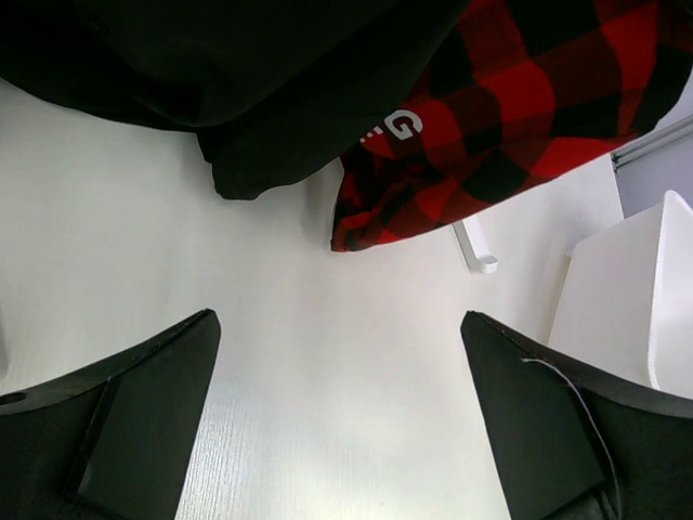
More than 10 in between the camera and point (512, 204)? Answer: yep
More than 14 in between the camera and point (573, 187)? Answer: yep
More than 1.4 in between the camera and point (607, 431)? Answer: yep
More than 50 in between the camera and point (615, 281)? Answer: nope
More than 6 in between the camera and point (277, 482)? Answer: yep
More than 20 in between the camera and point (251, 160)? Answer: nope
